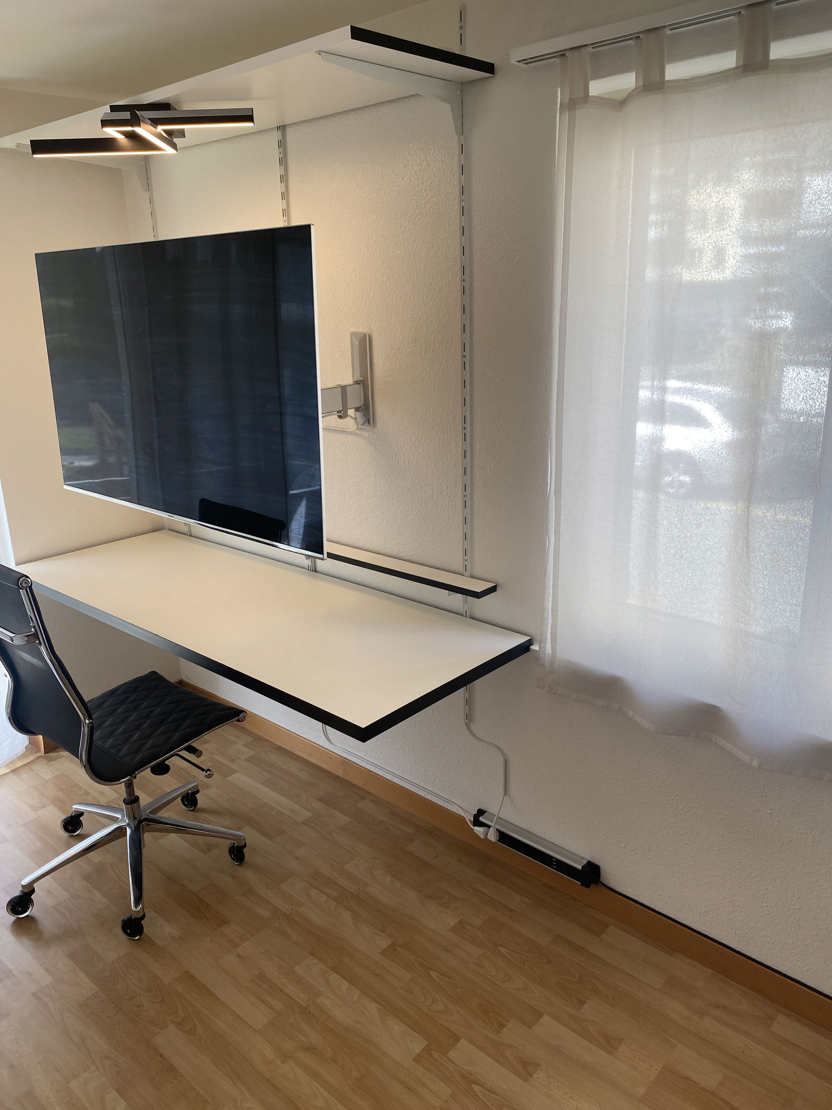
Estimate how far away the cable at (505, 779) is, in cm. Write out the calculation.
Opposite edges: (469, 719), (491, 839)
Real size ≈ 39.2 cm
Apparent size = sqrt((491 - 469)^2 + (839 - 719)^2) = 122 px
Focal length ≈ 830 px
Depth = focal length * real size / apparent size = 830 * 39.2 / 122 = 266.7 cm
